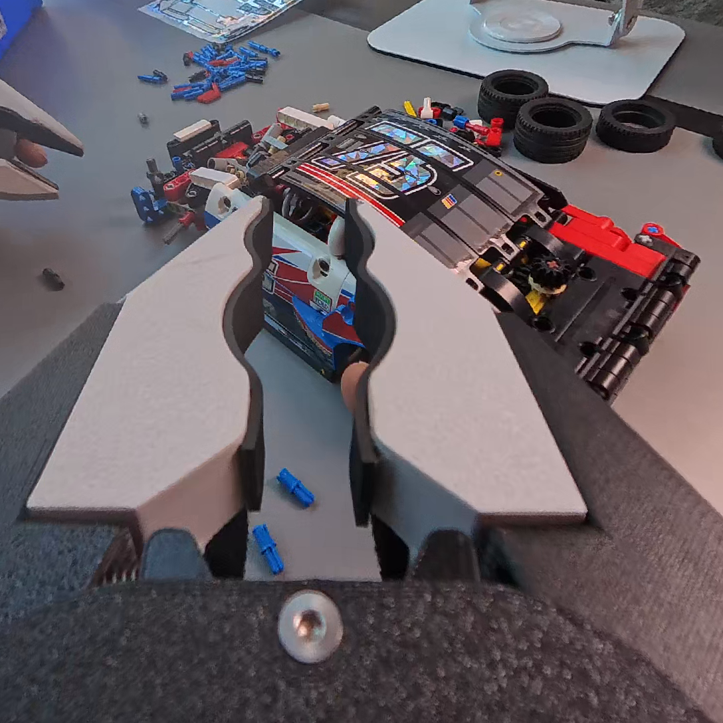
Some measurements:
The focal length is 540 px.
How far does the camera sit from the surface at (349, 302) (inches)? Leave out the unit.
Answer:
8.0
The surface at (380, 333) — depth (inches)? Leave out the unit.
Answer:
4.0
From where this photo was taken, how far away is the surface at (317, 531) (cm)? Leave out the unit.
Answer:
20.3
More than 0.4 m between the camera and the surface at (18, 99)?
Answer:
No
